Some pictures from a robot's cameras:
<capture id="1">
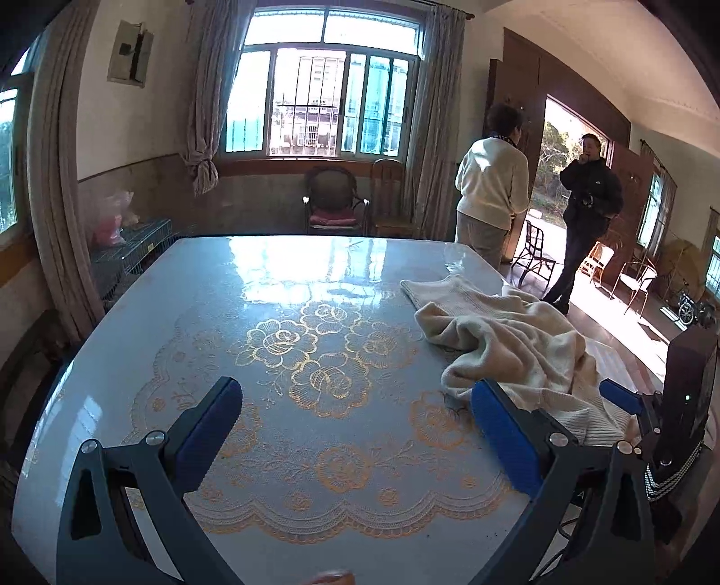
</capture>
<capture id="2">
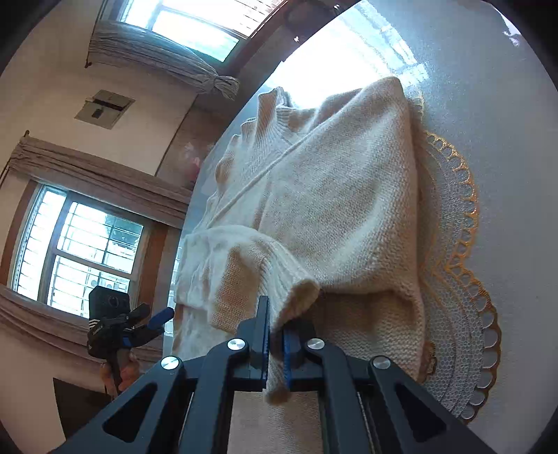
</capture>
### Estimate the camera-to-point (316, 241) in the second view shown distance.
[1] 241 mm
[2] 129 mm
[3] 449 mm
2

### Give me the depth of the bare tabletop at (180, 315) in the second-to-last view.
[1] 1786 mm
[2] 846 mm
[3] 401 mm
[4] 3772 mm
3

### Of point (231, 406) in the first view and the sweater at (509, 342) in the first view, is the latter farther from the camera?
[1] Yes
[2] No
1

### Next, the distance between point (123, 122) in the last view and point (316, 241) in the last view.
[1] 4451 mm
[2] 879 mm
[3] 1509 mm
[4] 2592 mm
4

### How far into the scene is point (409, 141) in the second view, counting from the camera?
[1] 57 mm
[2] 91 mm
2

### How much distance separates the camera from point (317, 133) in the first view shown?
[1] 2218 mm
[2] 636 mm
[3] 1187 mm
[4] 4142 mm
1

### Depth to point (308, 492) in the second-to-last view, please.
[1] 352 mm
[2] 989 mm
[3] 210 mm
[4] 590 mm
3

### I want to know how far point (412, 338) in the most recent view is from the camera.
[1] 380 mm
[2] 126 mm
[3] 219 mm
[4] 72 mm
4

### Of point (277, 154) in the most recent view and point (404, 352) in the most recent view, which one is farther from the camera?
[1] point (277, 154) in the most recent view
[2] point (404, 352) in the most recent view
1

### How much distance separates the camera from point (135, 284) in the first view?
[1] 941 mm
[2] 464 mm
2

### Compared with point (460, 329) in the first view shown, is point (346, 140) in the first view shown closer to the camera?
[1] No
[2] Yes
1

